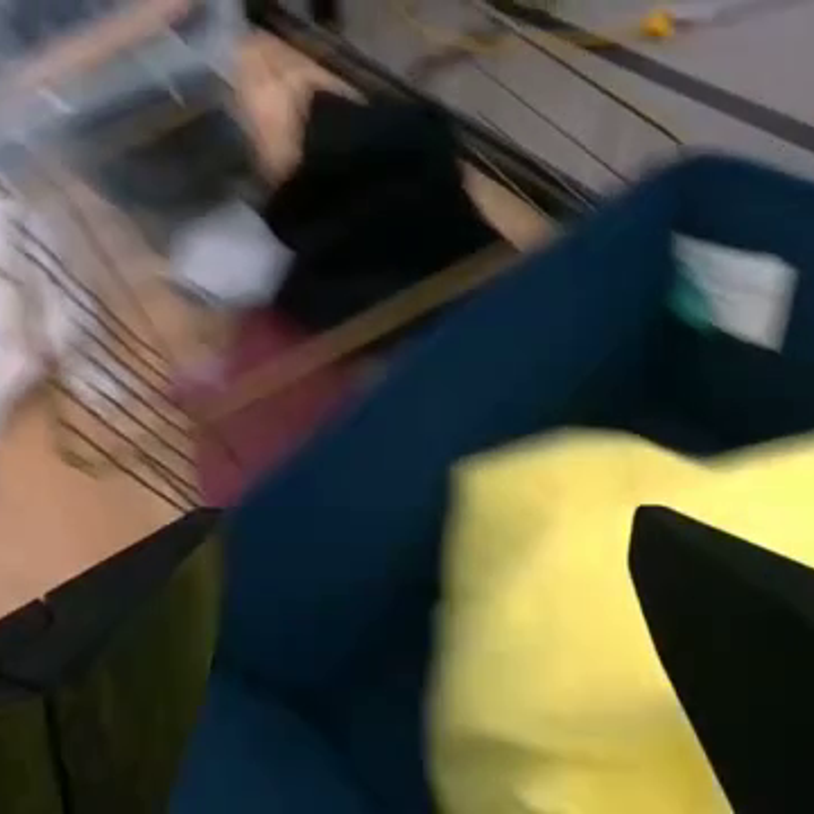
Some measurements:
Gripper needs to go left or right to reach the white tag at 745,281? Right.
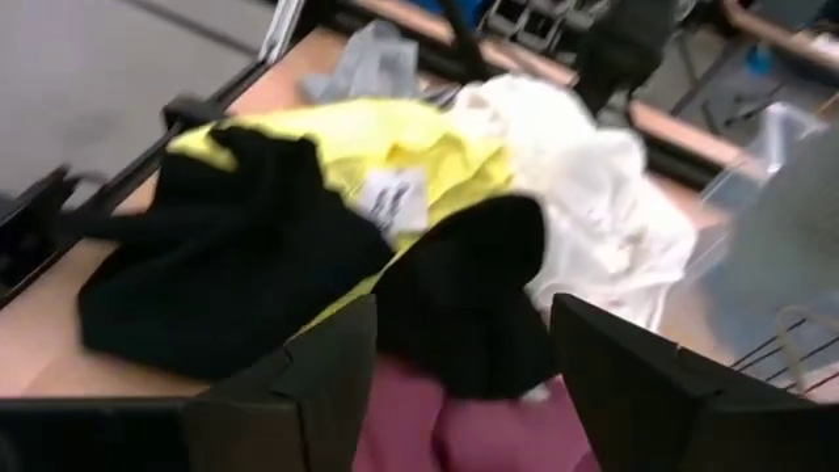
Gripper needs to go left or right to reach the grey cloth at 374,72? Left.
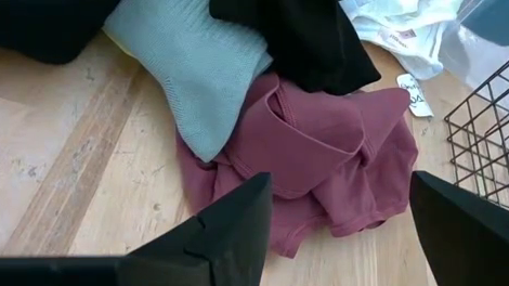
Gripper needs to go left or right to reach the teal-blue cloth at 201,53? Left.
